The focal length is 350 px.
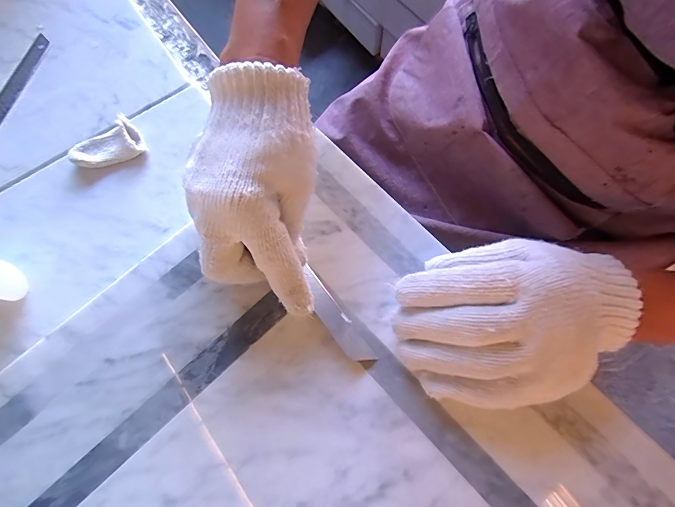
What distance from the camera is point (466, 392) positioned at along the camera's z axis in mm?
204

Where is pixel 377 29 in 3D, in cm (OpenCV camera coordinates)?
(12.4, -68.7, 108.8)

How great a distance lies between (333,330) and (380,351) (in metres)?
0.034

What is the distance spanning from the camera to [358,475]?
8.33 inches

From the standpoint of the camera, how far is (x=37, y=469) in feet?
0.706

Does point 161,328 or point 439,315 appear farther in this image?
point 161,328

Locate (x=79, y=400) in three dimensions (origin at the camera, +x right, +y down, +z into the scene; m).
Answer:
(-0.165, 0.094, 0.226)

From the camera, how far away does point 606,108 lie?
244 millimetres

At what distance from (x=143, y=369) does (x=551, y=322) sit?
24.8 centimetres

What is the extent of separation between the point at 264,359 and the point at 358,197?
13.4 cm

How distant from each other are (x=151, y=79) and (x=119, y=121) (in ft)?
0.200

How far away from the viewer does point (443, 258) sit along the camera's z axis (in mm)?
223

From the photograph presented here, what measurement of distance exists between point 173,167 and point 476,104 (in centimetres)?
27.0

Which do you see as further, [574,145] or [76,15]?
[76,15]

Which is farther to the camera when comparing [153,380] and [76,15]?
[76,15]

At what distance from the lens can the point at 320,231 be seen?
259mm

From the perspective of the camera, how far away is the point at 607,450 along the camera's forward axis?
0.699ft

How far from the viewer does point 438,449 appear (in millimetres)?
215

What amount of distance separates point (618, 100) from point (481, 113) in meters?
0.102

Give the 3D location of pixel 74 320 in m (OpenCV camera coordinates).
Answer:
(-0.179, 0.046, 0.241)

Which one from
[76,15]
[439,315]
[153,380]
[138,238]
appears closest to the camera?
[439,315]

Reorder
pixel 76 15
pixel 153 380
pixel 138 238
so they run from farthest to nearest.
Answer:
1. pixel 76 15
2. pixel 138 238
3. pixel 153 380

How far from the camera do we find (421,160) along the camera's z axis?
369mm
